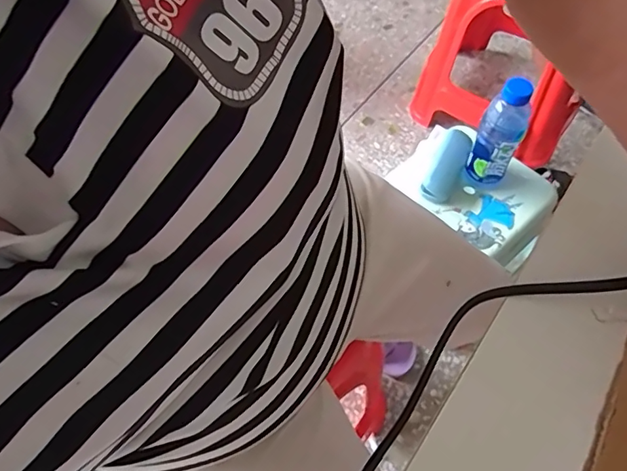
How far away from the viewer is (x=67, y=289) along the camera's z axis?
0.576 ft

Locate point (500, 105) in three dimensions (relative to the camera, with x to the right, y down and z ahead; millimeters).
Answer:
(285, -197, 763)

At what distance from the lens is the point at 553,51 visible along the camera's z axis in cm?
22.5

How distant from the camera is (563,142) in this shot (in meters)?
1.34

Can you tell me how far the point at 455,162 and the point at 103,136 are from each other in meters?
0.81

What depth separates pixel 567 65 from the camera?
221mm

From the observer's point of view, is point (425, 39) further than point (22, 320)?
Yes

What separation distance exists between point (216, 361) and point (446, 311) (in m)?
0.36

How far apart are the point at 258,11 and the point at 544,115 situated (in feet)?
3.95

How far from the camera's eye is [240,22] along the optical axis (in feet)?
0.55

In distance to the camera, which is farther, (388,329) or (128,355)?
(388,329)

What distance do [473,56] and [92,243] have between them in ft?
5.04

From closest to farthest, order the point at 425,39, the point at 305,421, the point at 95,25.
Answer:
the point at 95,25 < the point at 305,421 < the point at 425,39

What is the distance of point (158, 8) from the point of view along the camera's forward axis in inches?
6.02

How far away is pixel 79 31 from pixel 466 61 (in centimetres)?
152.8

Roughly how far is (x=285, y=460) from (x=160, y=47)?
1.027ft

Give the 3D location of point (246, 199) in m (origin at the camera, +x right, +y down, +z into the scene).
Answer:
(-0.025, -0.014, 0.190)

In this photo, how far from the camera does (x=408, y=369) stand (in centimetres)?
98.8

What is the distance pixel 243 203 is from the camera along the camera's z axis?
7.49 inches

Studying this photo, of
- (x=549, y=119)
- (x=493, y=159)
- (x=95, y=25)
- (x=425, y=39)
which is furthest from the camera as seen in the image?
(x=425, y=39)

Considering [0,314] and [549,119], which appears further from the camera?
[549,119]

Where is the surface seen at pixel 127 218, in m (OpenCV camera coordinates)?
(-0.066, -0.006, 0.179)

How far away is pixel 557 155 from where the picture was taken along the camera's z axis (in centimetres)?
130.5
